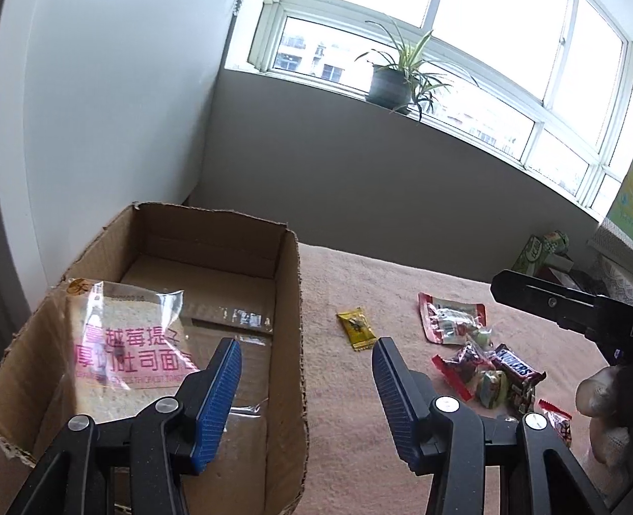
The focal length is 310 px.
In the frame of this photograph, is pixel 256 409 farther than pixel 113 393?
Yes

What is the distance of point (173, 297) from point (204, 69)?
1.882ft

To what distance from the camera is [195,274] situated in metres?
0.299

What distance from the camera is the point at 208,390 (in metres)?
0.084

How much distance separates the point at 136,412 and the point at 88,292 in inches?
3.19

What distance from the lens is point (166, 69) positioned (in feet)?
1.230

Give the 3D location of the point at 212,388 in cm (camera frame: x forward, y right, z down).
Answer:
(8.6, -3.2, 4.0)

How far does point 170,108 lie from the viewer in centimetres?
45.1

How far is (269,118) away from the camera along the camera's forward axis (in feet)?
2.390

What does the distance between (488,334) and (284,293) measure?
0.248 meters

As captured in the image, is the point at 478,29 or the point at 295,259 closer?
the point at 295,259

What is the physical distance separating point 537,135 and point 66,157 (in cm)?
212.7

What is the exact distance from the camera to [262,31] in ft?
3.738

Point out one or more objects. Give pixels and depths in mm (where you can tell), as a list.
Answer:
- potted plant (390,83): 754 mm
- open cardboard box (291,333)
- yellow candy (357,329): 299 mm

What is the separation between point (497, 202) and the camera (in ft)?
2.882

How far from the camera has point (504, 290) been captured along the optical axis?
0.147 meters

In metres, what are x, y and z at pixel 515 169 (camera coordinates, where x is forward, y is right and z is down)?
(0.819, 0.630, -0.279)

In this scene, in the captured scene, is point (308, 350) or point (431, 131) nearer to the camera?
point (308, 350)
